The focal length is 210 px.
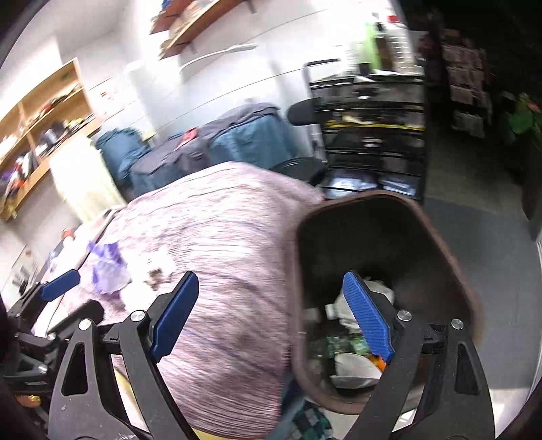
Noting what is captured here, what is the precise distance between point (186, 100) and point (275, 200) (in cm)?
195.0

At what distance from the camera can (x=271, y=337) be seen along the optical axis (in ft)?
0.65

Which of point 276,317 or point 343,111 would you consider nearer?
point 276,317

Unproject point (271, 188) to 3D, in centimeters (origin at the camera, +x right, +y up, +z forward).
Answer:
(-0.1, 5.3, 35.5)

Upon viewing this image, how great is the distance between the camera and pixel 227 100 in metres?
1.39

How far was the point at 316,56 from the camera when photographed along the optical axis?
2.677 ft

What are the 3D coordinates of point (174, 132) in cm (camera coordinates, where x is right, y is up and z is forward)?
(-119.0, 106.2, 219.4)

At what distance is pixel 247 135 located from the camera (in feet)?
3.08

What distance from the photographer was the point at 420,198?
543 millimetres

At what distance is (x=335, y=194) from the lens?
65.8 centimetres

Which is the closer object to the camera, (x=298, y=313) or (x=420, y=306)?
(x=298, y=313)

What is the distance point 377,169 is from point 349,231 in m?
0.36

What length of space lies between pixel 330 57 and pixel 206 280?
3.634 ft

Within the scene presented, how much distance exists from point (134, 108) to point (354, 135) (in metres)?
3.05

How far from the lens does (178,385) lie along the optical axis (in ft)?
0.40

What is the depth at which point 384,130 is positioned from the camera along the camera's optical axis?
1.616ft

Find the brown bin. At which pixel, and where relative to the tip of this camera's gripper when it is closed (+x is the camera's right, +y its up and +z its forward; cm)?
[395, 248], offset (23.4, -2.0, 21.6)

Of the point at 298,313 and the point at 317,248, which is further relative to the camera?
the point at 317,248
